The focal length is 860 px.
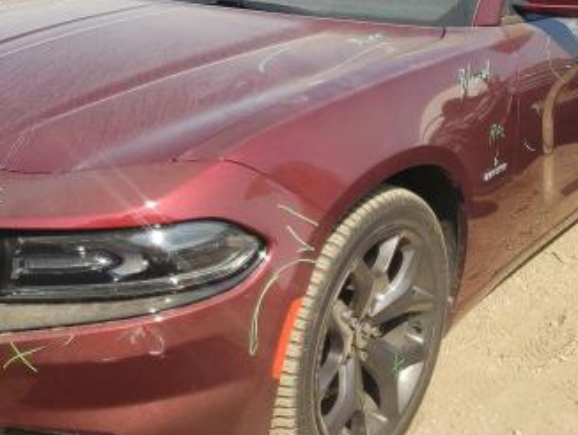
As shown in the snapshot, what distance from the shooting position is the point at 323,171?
188 cm

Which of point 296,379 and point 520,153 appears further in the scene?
point 520,153

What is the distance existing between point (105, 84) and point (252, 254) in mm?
627

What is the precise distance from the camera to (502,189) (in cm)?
260

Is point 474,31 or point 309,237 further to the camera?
point 474,31

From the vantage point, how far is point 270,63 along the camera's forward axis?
2.19m

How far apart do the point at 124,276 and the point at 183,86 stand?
569mm

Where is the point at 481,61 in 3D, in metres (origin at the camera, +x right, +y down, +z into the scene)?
(0.55, -0.45, 2.45)

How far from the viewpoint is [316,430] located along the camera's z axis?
203 cm

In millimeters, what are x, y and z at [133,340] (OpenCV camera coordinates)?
(-294, 231, 1629)

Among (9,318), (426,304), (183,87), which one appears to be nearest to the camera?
(9,318)

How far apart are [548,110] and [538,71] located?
0.15 meters

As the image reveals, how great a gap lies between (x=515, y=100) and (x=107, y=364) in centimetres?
153

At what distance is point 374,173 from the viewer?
79.3 inches

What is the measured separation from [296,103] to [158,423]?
0.76 m

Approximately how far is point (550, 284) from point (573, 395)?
0.79m

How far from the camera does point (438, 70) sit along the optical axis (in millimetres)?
2295

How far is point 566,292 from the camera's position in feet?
11.3

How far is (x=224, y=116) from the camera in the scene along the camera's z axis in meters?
1.87

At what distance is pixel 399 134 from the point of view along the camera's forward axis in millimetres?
2101

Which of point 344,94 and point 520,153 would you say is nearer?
point 344,94

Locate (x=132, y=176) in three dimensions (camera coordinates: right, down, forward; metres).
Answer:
(-0.31, -0.08, 1.68)

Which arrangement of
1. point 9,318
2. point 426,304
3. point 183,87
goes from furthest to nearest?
1. point 426,304
2. point 183,87
3. point 9,318
